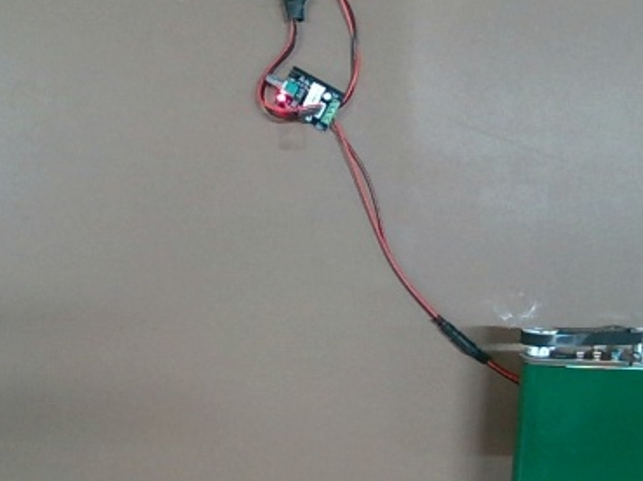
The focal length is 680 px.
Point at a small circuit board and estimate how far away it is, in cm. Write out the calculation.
Location: (298, 93)
Opposite edges: (281, 83), (335, 113)
Apparent size = √((335 − 281)² + (113 − 83)²) = 62 px
Real size ≈ 5.0 cm
Distance = focal length × real size ÷ apparent size = 680 × 5.0 ÷ 62 = 54.8 cm
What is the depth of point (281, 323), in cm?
59.0
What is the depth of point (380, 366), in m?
0.596
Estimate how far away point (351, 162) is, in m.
0.574
